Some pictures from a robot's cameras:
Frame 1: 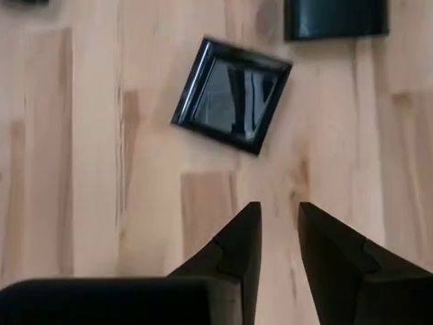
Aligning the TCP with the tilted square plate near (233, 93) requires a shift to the left.
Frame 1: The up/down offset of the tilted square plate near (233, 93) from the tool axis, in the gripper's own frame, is 3.1cm up.
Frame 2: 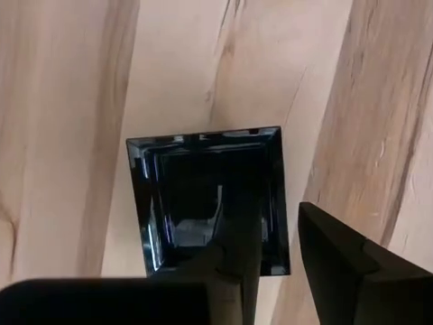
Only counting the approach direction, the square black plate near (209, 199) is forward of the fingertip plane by 1.3cm.
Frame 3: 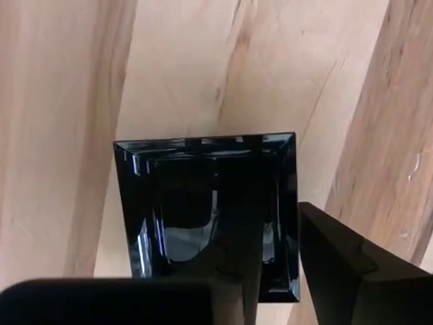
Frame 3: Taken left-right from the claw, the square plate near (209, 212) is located 2.7cm to the left.
